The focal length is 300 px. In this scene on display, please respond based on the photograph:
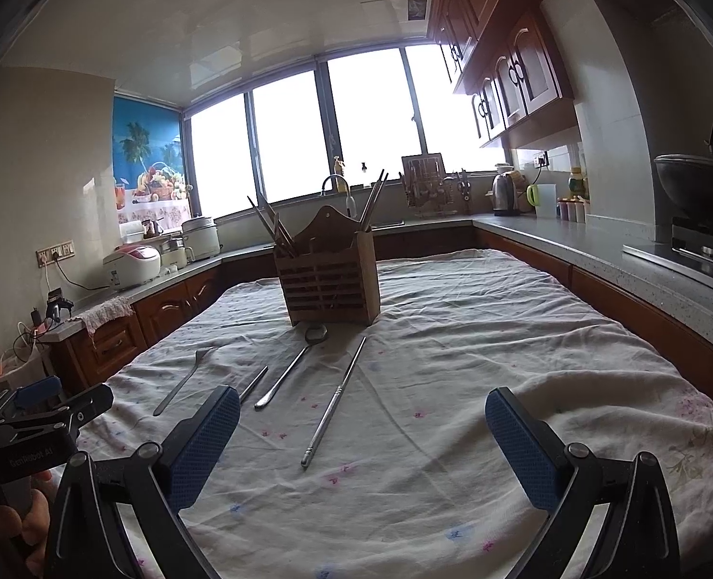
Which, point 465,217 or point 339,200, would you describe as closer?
point 465,217

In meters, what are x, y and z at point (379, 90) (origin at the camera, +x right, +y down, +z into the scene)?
(0.166, -1.543, 1.904)

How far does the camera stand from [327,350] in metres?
0.38

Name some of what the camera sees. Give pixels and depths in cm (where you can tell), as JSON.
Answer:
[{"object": "wooden utensil holder", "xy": [330, 285], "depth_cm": 44.3}, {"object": "spoon", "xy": [291, 365], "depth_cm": 34.5}, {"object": "stove", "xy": [699, 247]}, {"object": "steel fork", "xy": [185, 381], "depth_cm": 33.8}, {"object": "kettle", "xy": [503, 194], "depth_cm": 134.4}]

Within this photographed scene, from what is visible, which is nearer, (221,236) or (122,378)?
(122,378)

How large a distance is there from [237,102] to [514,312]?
267.9cm

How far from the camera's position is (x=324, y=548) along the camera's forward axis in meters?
0.12

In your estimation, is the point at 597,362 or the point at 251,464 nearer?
the point at 251,464

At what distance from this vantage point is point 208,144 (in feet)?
7.16

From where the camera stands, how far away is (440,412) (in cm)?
22.3

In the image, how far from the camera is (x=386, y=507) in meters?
0.14

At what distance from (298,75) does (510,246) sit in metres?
2.19

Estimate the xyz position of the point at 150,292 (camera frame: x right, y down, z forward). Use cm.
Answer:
(-91.2, 0.3, 107.3)

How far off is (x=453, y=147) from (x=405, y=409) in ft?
7.09

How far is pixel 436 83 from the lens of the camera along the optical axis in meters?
1.81

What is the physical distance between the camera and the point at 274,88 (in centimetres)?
199.9

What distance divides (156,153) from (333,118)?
1461 mm

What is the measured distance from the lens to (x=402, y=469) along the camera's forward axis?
172mm
